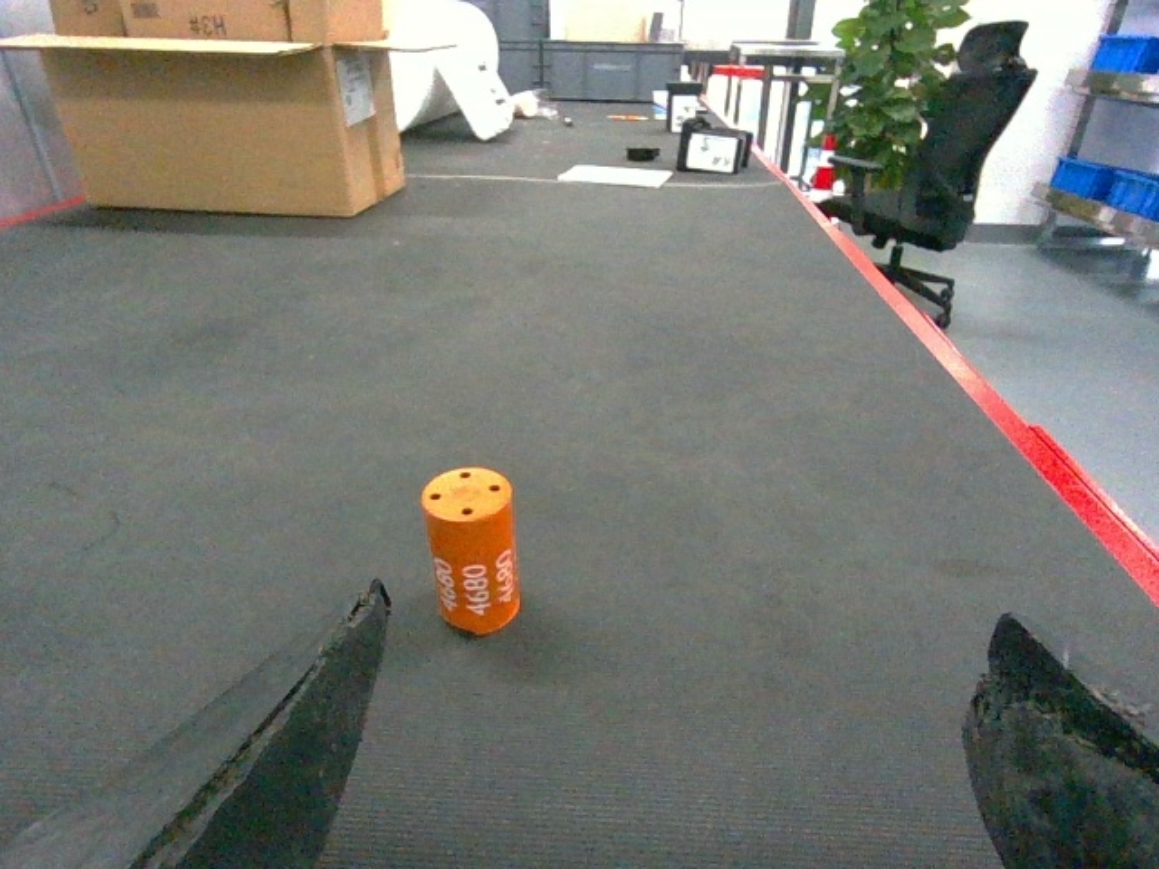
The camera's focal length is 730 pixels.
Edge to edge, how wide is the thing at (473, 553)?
0.042 metres.
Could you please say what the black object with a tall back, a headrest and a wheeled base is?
An office chair
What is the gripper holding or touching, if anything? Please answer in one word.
Nothing
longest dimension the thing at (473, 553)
0.090 metres.
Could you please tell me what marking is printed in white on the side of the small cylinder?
The number 4680 is printed repeatedly around its side.
